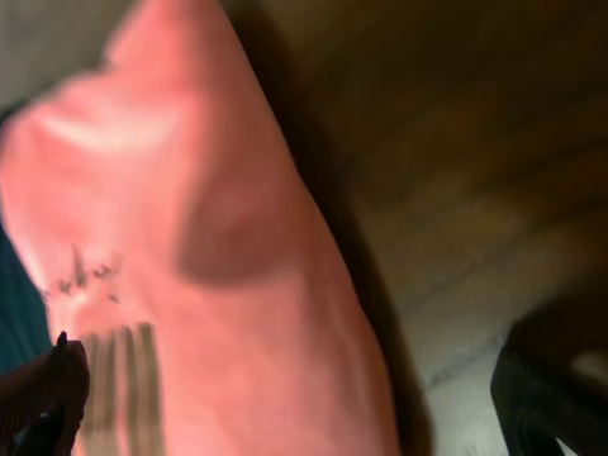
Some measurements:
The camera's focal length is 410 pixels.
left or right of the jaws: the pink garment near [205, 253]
Left.
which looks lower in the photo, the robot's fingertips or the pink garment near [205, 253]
The robot's fingertips.
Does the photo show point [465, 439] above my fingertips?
No.
